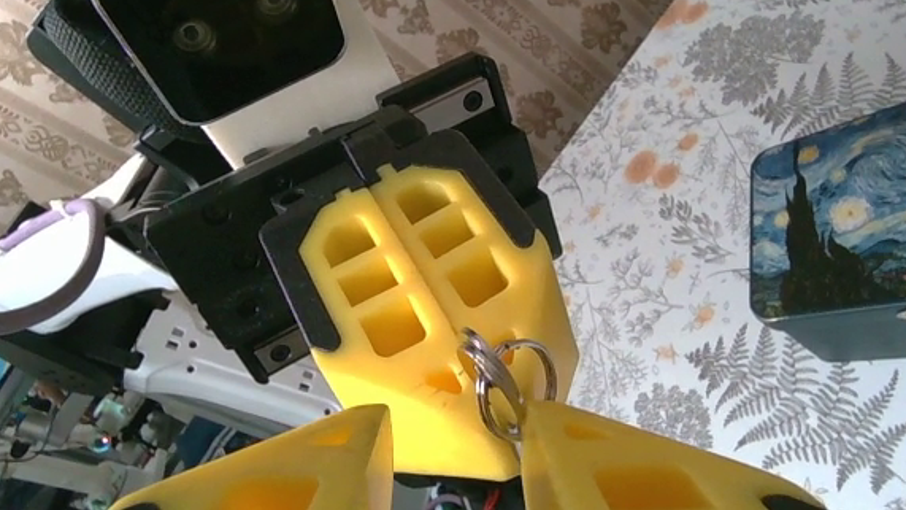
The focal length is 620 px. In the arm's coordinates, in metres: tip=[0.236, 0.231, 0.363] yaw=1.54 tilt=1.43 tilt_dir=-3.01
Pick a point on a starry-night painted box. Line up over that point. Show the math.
Starry-night painted box: pixel (851, 199)
Spot straight below the gripper: below the picture
Offset right in the picture ≈ 0.055 m
Offset up in the picture ≈ 0.231 m
Picture right, in the arm's axes = (cos(yaw), sin(yaw)) = (cos(1.54), sin(1.54)) = (0.031, 1.000)
Picture up, in the arm's axes = (-sin(yaw), cos(yaw)) = (-1.000, 0.031)
Move = offset right × picture right + offset up × picture up = 0.055 × (0.031, 1.000) + 0.231 × (-1.000, 0.031) = (-0.229, 0.062) m
Target = tip + move = (0.236, 0.231) + (-0.229, 0.062) = (0.007, 0.293) m
Length of the move = √((-0.229)² + 0.062²) = 0.237 m
Already lined up (within 0.02 m)? 0.237 ≥ 0.02, so no
